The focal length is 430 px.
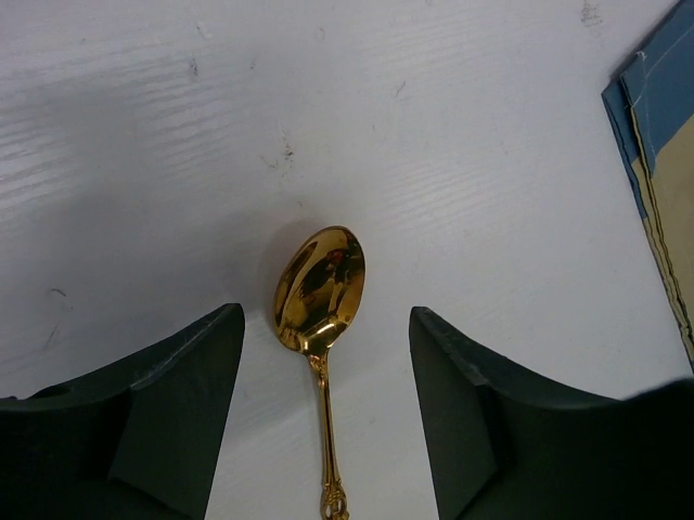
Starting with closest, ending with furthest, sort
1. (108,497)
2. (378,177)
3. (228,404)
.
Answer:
(108,497), (228,404), (378,177)

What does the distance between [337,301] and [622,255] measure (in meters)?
0.24

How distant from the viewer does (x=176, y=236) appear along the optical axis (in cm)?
15.3

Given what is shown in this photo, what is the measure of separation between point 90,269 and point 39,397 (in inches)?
3.15

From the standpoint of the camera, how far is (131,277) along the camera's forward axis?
14.9cm

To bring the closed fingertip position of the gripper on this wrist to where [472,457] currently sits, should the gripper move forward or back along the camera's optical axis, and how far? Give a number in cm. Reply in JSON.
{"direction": "back", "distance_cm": 6.9}

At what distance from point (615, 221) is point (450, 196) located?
150 millimetres

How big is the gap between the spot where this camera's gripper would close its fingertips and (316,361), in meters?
0.05

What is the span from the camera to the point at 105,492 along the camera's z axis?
0.221 feet

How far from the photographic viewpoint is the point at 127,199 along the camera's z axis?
5.63 inches

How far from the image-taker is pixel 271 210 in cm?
16.8

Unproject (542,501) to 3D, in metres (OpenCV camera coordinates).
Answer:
(0.028, 0.033, 0.059)

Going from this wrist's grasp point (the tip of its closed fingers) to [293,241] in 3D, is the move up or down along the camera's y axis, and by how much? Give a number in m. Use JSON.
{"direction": "up", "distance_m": 0.028}

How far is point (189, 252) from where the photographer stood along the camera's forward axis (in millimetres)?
157

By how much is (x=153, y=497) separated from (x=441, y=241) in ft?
0.56

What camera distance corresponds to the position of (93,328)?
14.7cm

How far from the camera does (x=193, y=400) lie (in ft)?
0.33

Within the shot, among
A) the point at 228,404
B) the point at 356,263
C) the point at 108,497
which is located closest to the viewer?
the point at 108,497

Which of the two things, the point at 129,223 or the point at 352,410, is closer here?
the point at 129,223

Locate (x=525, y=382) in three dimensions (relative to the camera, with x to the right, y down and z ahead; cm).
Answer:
(3.5, 2.2, 8.0)

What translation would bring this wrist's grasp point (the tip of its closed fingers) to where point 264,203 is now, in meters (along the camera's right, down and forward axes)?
(-0.025, -0.042, 0.017)

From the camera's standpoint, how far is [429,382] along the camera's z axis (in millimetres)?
117

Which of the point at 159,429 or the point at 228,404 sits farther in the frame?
the point at 228,404

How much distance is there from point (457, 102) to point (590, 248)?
0.15 meters

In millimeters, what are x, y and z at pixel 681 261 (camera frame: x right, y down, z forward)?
(274, -4, 339)

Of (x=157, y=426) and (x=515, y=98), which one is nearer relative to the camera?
(x=157, y=426)

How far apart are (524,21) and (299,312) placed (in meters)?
0.18
